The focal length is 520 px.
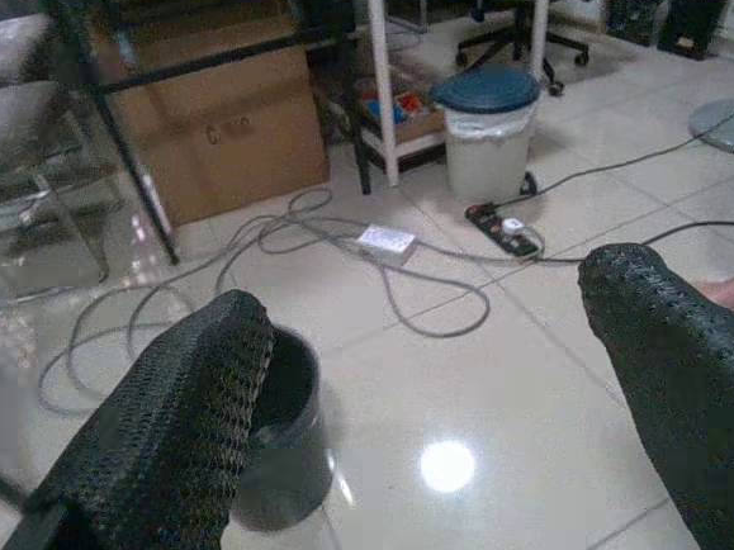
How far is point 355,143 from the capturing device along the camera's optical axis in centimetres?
133.1

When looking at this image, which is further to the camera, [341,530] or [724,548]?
[341,530]

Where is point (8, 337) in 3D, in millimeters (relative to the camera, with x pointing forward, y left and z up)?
(1174, 790, -138)

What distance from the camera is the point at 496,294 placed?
1077 millimetres

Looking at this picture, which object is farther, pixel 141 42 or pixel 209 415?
pixel 141 42

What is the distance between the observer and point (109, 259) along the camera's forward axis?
134.1cm

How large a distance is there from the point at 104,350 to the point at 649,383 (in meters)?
1.200

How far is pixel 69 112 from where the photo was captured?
131.7 centimetres

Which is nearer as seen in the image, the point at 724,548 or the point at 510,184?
the point at 724,548

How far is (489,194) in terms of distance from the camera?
1.268 m

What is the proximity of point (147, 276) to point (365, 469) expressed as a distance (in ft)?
2.462

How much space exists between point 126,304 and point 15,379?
0.251m

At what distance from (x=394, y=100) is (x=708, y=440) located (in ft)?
4.808

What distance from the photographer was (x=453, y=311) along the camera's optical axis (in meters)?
1.060

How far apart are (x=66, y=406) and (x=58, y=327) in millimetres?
240

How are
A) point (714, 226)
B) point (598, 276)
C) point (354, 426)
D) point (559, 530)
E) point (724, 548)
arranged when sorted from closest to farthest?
point (724, 548), point (598, 276), point (559, 530), point (354, 426), point (714, 226)

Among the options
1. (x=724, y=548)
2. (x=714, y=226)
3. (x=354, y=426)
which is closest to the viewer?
(x=724, y=548)

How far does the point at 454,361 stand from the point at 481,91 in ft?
2.035

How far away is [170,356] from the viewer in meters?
0.074

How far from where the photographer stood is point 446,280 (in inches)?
44.29

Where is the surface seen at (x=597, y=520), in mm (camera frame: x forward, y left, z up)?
(730, -329, -350)

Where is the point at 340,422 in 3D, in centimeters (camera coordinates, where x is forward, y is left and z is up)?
(90.6, 4.5, -25.6)

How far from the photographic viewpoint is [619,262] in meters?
0.086
